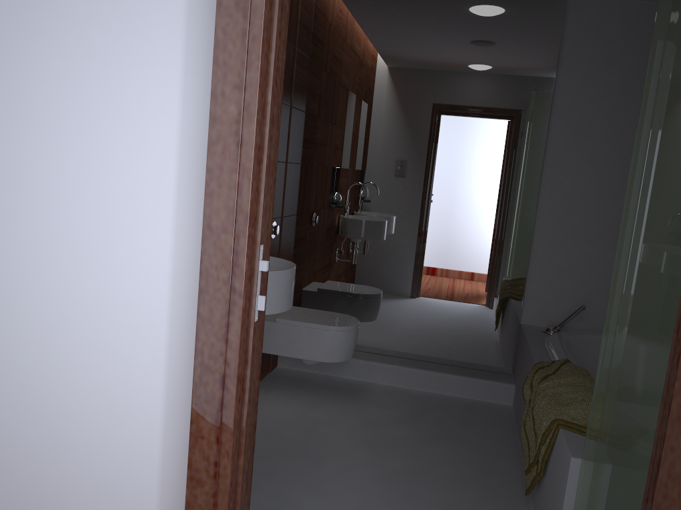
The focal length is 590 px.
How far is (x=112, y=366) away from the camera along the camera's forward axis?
1.12 meters

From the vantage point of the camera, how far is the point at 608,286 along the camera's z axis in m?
3.42

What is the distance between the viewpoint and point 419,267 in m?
3.61

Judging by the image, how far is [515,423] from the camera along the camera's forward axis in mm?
3184

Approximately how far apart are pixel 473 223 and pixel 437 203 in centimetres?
24

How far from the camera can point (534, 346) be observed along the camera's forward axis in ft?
10.0

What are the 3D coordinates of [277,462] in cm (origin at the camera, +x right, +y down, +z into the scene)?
(-27, 89, 253)

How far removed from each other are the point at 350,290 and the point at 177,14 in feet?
9.21

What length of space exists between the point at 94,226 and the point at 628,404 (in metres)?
1.36

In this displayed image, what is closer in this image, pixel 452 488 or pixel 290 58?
pixel 452 488

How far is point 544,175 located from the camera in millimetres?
3418

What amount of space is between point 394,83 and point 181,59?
2.65 metres

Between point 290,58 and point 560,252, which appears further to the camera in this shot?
point 560,252

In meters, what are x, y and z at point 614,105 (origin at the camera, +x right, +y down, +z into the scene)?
(1.53, -0.83, 3.30)

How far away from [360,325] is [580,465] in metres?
2.01

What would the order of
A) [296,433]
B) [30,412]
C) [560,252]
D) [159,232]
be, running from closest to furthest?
[159,232]
[30,412]
[296,433]
[560,252]

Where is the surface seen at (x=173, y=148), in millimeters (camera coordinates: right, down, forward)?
(-295, -188, 1041)

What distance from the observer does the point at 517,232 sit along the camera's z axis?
11.4 ft

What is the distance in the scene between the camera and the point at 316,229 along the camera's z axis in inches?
146

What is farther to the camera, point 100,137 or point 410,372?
point 410,372

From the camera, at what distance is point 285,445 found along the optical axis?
8.80ft

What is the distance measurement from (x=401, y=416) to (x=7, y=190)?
95.9 inches

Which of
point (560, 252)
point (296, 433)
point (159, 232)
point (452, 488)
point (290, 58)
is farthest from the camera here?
point (560, 252)
